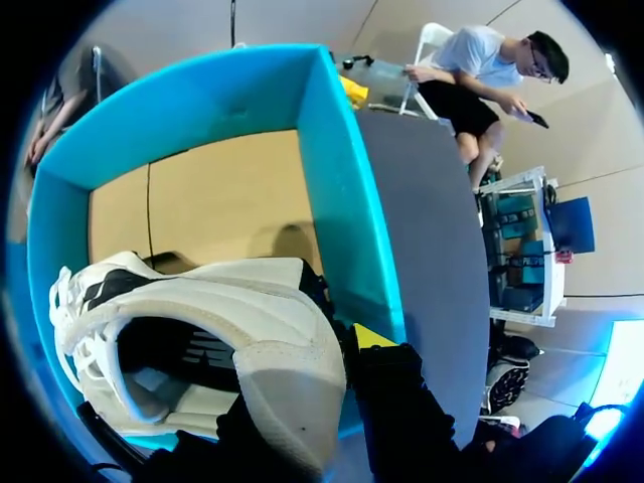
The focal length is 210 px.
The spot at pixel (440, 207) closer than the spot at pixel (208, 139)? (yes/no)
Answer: No
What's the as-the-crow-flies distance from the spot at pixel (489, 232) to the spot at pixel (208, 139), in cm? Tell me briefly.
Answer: Approximately 134 cm.
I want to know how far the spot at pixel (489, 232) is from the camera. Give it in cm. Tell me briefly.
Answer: The depth is 102 cm.
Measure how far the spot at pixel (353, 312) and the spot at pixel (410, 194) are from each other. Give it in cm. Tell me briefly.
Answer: Roughly 21 cm.
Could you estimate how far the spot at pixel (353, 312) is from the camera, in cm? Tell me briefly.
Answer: It's 18 cm away.
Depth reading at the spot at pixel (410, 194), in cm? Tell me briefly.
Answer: That's 30 cm.
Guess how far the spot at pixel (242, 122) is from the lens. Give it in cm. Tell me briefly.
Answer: Looks like 20 cm.
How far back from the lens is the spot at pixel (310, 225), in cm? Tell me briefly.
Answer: Somewhere near 24 cm.
